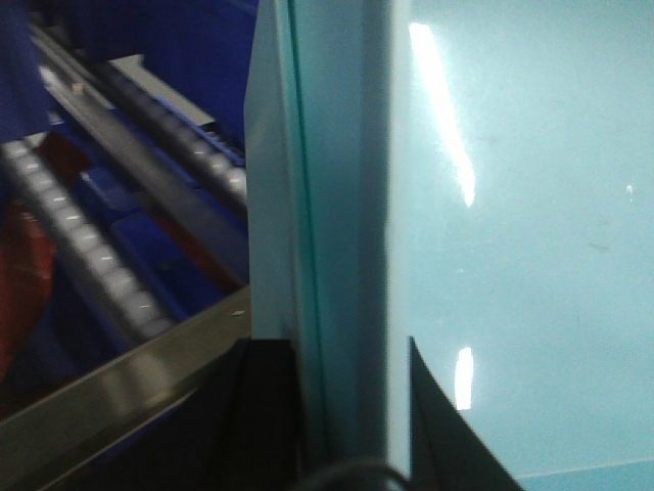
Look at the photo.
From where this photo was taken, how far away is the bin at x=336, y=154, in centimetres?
8.6
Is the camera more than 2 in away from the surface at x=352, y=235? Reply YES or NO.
YES
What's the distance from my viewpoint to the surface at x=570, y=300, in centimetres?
19.2
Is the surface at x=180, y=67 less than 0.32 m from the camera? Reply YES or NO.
NO
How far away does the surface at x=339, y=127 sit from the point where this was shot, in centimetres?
8.5
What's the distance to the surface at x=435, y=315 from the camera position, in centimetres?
16.9
